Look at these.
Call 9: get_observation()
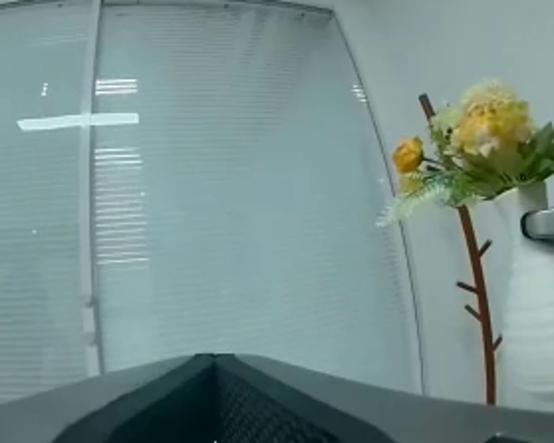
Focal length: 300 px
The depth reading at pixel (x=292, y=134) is nine hundred eighty-six millimetres.
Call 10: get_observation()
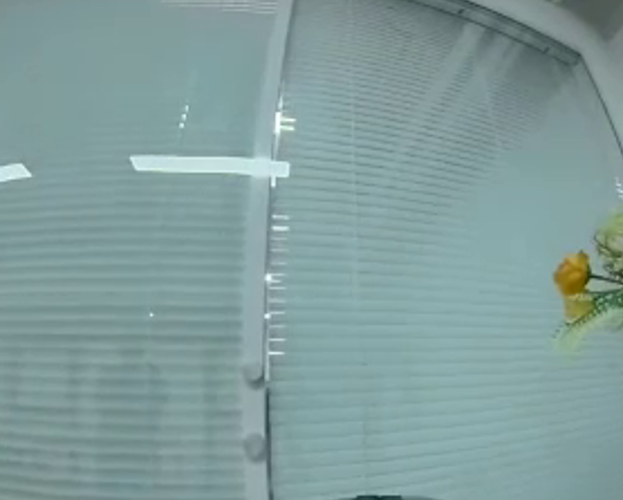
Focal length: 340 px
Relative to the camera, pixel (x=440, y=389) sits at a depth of four hundred seventy millimetres.
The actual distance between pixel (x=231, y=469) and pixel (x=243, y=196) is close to three hundred ninety-eight millimetres.
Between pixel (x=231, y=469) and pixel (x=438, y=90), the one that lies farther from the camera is pixel (x=438, y=90).
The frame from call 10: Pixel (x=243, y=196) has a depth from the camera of five hundred forty millimetres.
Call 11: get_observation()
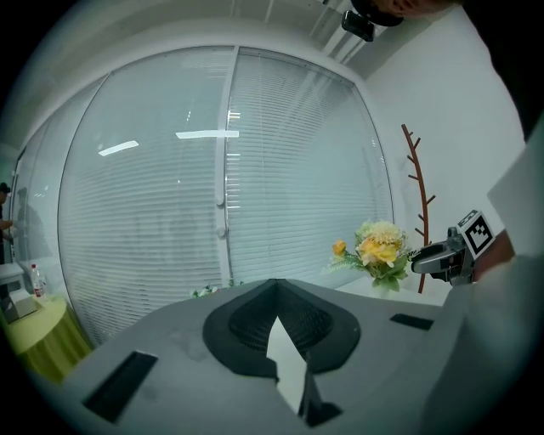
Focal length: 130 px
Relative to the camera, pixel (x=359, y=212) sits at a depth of five hundred ninety-seven millimetres.
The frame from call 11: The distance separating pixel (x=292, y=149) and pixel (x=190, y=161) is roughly three hundred ninety-seven millimetres.
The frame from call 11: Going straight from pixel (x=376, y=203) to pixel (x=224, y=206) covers eight hundred thirty-one millimetres.
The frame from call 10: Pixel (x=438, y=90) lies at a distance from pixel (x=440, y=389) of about six hundred forty-two millimetres.
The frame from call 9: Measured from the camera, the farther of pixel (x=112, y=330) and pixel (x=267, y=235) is pixel (x=267, y=235).
